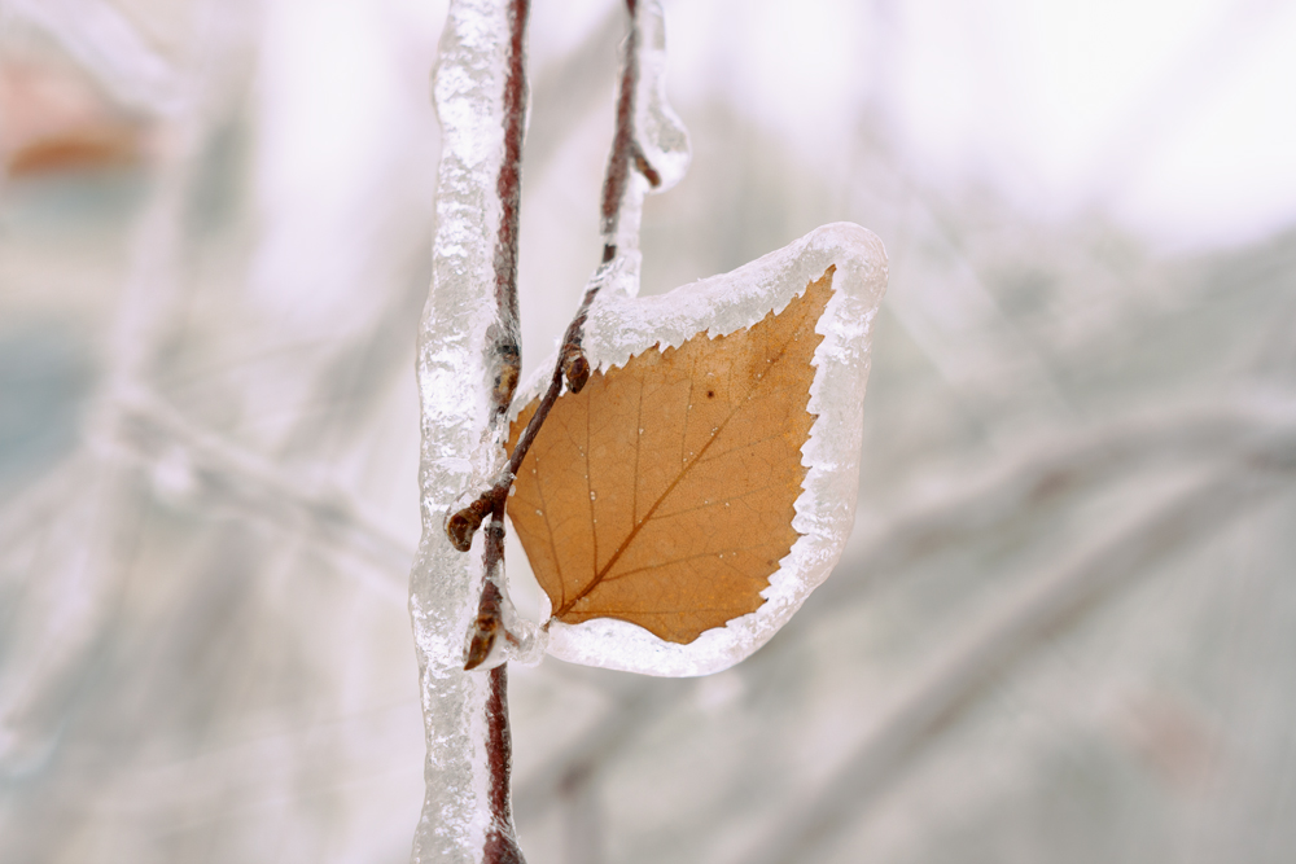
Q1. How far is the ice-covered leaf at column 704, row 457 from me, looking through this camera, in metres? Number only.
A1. 0.110

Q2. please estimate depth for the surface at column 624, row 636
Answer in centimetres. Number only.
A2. 11.4

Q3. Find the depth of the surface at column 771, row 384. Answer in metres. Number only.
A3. 0.108

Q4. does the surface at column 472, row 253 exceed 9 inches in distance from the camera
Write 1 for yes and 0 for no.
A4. 0

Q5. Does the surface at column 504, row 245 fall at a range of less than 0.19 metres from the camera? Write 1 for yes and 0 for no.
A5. 1

